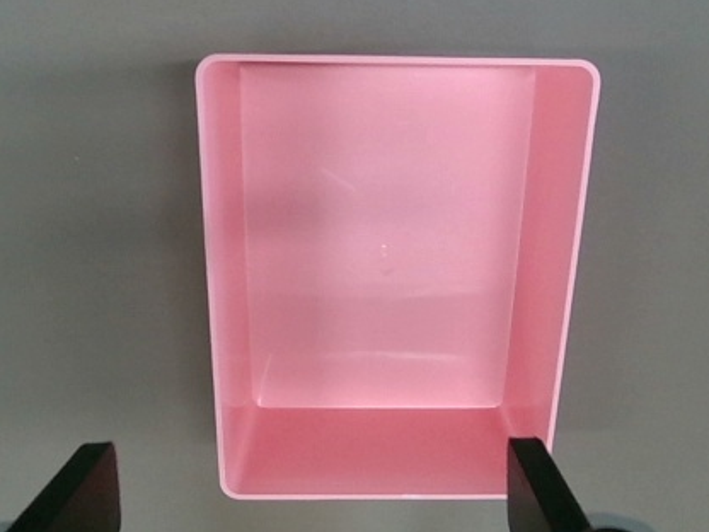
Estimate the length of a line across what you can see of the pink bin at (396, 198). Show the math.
Actual span ≈ 32.3 cm
Edges: (391, 496), (398, 58)
Span in the image = √((398 - 391)² + (496 - 58)²) = 438 px
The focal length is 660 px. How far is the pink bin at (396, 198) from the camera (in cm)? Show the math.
Depth = focal length × actual span / span in the image = 660 × 32.3 / 438 = 48.7 cm
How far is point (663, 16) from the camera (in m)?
0.473
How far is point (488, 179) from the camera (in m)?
0.511
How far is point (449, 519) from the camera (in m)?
0.614
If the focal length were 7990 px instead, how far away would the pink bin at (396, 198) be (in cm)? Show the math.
Depth = focal length × actual span / span in the image = 7990 × 32.3 / 438 = 589.2 cm
